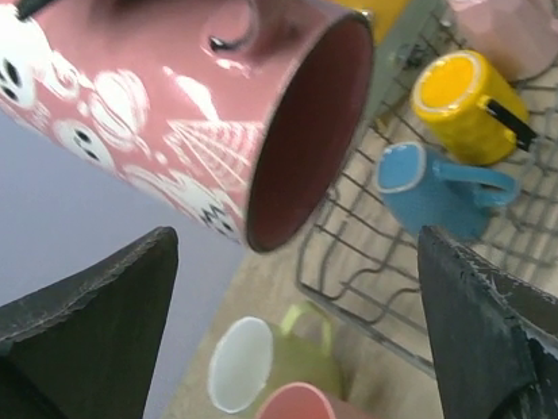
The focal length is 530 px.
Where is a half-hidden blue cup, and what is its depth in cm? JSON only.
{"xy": [424, 188], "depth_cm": 44.2}
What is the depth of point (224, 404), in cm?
45.3
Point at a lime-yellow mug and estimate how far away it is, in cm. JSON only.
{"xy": [247, 362], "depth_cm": 50.3}
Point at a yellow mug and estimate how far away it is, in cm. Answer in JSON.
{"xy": [476, 114], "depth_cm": 47.5}
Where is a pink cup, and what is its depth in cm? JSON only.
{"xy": [503, 15], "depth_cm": 49.4}
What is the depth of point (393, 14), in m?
0.60
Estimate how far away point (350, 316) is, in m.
0.47
